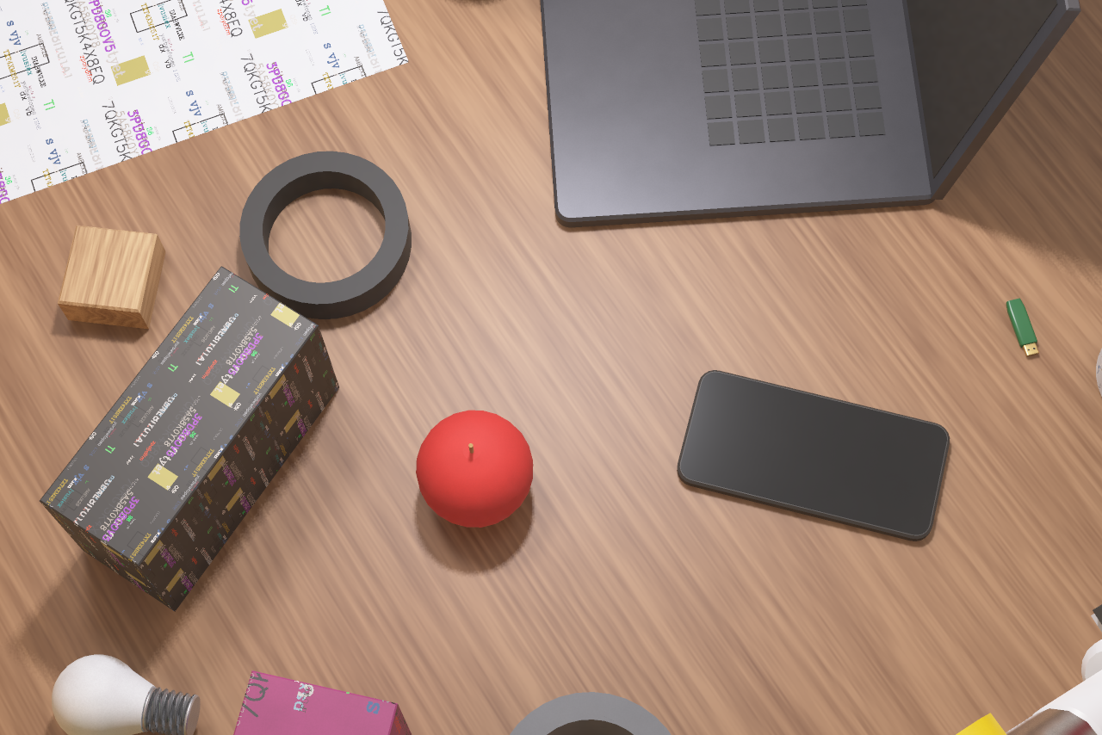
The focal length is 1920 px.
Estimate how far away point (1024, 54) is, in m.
1.053
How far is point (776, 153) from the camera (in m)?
1.211
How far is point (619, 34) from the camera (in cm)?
124.4
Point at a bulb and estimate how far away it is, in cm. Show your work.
Position in the image: (118, 701)
Opposite edges: (52, 694), (196, 694)
Apparent span = 196 - 52 = 144 px
Real span: about 7.9 cm
Distance = focal length * real span / apparent span = 1920 * 7.9 / 144 = 105.3 cm
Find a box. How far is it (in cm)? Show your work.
Position in the image: (195, 438)
Opposite edges: (101, 563), (288, 308)
Apparent span = sqrt((288 - 101)^2 + (563 - 308)^2) = 316 px
Real span: about 18.0 cm
Distance = focal length * real span / apparent span = 1920 * 18.0 / 316 = 109.4 cm
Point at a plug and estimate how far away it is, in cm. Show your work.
Position in the image: (1022, 326)
Opposite edges: (1012, 299), (1032, 355)
Apparent span = sqrt((1032 - 1012)^2 + (355 - 299)^2) = 59 px
Real span: about 3.7 cm
Distance = focal length * real span / apparent span = 1920 * 3.7 / 59 = 120.4 cm
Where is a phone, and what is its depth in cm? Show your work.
Position in the image: (814, 455)
Opposite edges: (688, 423), (940, 486)
Apparent span = sqrt((940 - 688)^2 + (486 - 423)^2) = 260 px
Real span: about 15.3 cm
Distance = focal length * real span / apparent span = 1920 * 15.3 / 260 = 113.0 cm
